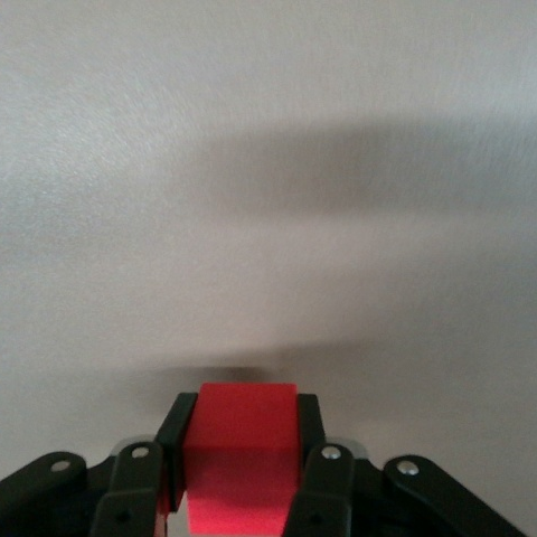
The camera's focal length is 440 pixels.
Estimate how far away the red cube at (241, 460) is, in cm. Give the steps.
Actual size ≈ 3.4 cm
Opposite edges: (184, 460), (299, 460)
Size in pixels = 299 − 184 = 115 px
Distance = focal length × actual size / size in pixels = 440 × 3.4 / 115 = 13.0 cm
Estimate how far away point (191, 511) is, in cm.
13.4
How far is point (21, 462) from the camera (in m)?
0.20
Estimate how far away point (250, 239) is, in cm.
16.9
